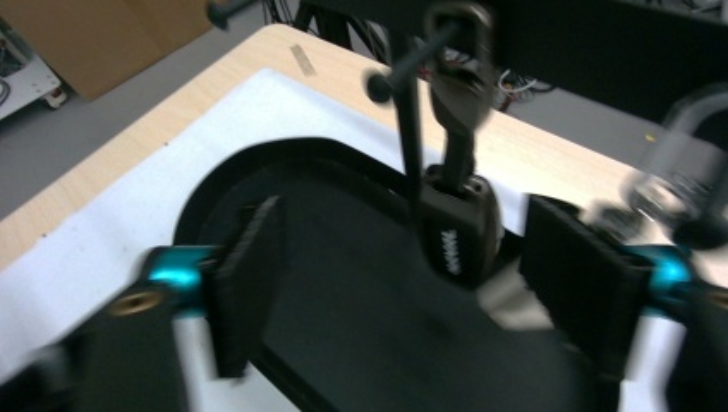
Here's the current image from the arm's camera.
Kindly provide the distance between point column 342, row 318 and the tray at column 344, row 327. around 0.2 inches
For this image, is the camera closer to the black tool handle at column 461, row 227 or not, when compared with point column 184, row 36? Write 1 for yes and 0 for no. 1
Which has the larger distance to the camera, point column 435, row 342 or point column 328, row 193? point column 328, row 193
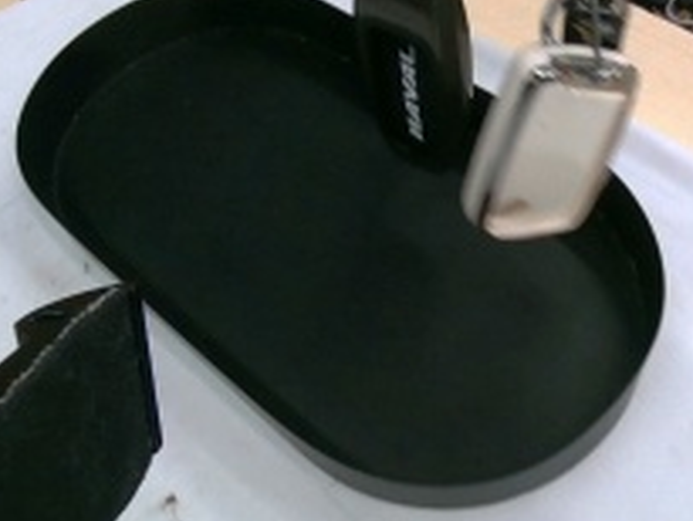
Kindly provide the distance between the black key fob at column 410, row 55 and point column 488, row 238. around 3.4 inches
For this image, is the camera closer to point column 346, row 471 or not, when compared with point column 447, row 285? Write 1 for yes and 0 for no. 1
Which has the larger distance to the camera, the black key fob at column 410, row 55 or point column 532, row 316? point column 532, row 316
